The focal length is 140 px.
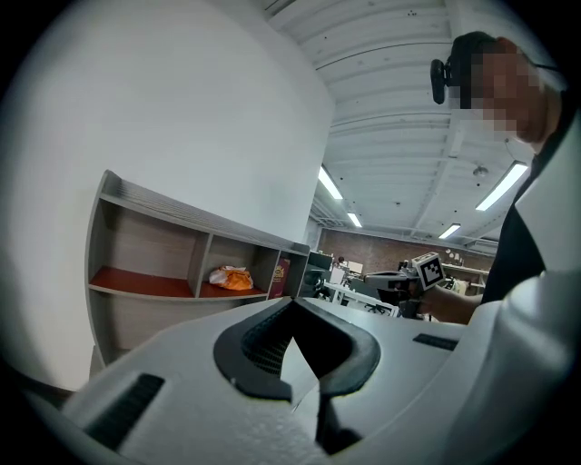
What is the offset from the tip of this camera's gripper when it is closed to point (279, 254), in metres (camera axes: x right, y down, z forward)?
(-0.055, 0.056, 0.493)

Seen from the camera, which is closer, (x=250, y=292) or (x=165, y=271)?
(x=165, y=271)

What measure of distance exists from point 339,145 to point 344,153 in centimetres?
19.6

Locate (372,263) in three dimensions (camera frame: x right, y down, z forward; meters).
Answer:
(3.048, 1.239, 4.523)

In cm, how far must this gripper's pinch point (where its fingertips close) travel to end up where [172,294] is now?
41.9

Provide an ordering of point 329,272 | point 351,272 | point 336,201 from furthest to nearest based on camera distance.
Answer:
point 351,272, point 336,201, point 329,272

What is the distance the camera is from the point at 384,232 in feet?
14.681

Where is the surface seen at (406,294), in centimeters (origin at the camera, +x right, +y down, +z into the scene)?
(27.8, 15.4, 25.1)

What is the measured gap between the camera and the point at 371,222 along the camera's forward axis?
446.7 cm

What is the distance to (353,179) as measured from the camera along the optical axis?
8.458ft

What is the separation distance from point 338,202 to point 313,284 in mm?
3071

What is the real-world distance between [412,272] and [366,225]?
5.036 meters

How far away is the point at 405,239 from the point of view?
158.61 inches

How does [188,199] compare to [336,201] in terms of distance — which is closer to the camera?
[188,199]

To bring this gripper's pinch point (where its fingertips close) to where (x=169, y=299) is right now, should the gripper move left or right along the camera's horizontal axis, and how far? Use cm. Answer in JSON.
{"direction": "left", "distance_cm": 34.4}

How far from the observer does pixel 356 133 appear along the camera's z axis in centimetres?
149.9

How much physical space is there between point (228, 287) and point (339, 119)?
2030 millimetres

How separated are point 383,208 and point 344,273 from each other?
7.063 ft

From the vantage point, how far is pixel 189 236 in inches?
16.88

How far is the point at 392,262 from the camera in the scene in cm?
417.8

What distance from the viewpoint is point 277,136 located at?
0.652 m

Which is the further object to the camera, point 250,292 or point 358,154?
point 358,154

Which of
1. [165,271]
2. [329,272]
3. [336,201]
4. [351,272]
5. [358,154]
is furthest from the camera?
[351,272]

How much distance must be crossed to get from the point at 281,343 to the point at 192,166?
1.782ft

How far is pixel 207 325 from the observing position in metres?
0.062

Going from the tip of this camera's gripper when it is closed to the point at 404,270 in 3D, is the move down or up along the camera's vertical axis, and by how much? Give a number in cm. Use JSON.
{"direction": "down", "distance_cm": 5.1}

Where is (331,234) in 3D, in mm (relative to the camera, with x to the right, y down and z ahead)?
(1726, 187, 5476)
